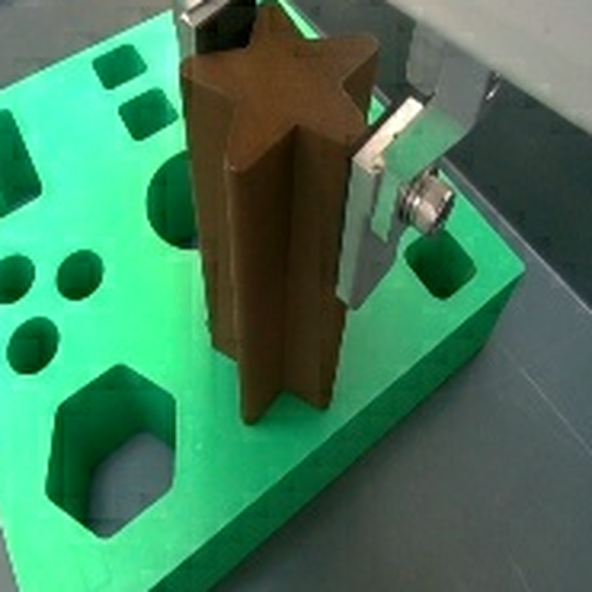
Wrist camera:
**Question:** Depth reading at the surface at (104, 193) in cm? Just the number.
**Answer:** 23.8

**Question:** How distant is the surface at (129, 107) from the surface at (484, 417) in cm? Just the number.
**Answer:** 22.3

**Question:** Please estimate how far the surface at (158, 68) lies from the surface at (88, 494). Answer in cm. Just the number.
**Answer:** 18.0

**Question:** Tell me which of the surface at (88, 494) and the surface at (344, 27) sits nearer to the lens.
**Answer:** surface at (88, 494)

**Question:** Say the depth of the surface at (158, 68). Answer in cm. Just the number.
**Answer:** 28.5

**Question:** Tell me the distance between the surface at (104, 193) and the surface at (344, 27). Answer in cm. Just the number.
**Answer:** 20.5

